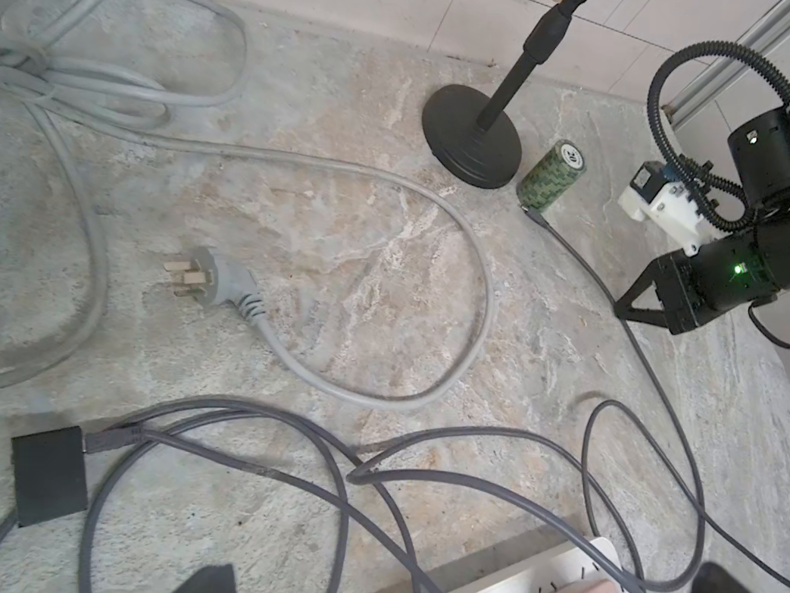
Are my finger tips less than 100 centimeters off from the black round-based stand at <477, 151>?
Yes.
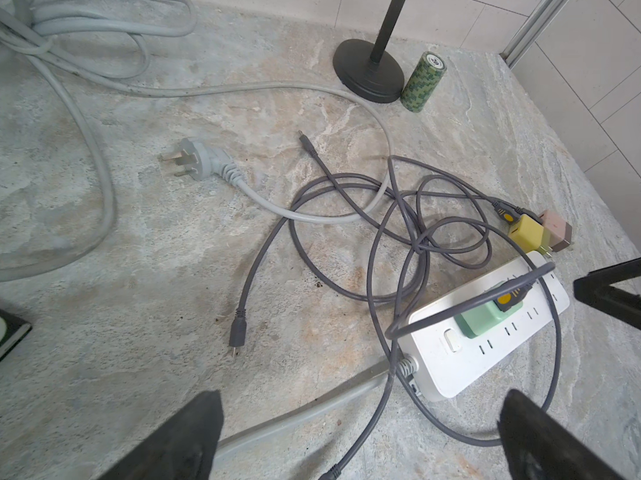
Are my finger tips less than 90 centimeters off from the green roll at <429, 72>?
Yes.
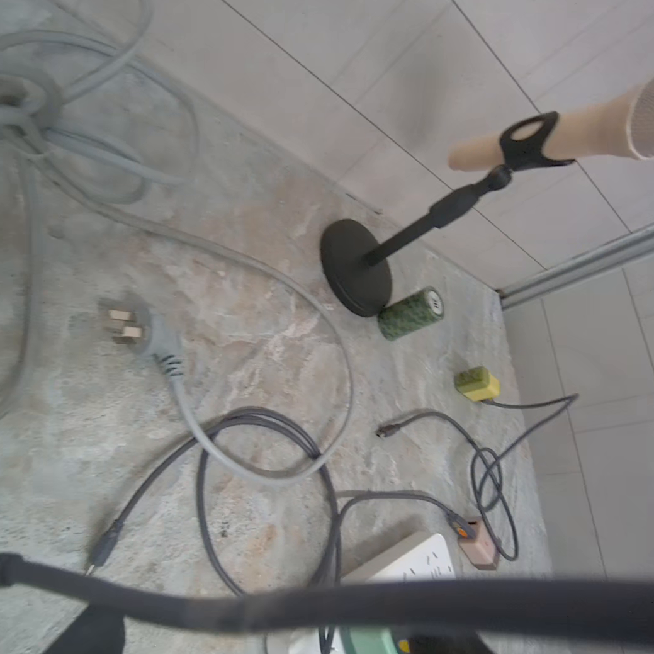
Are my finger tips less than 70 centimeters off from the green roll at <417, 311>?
Yes.
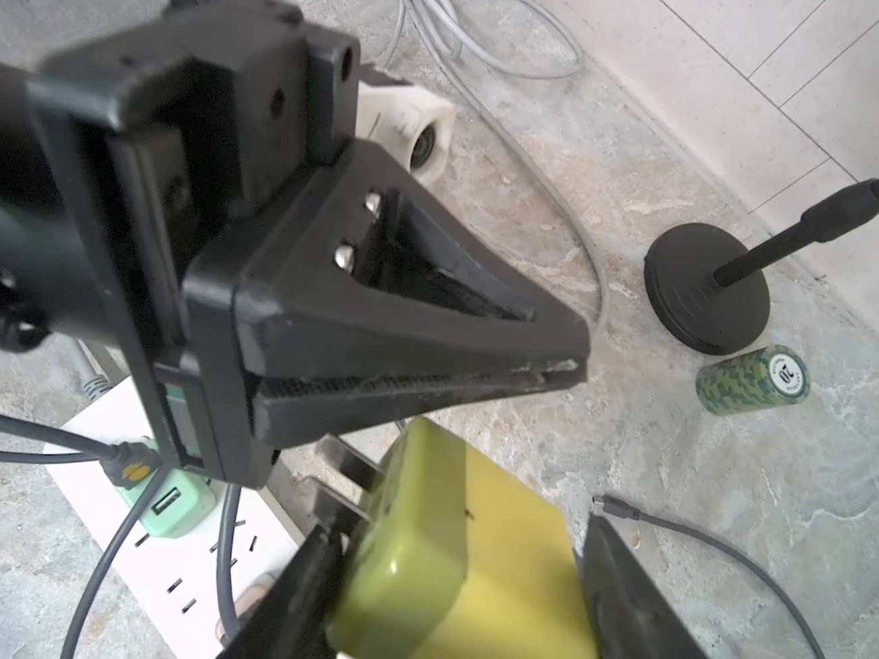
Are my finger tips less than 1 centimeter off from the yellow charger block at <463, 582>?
No.
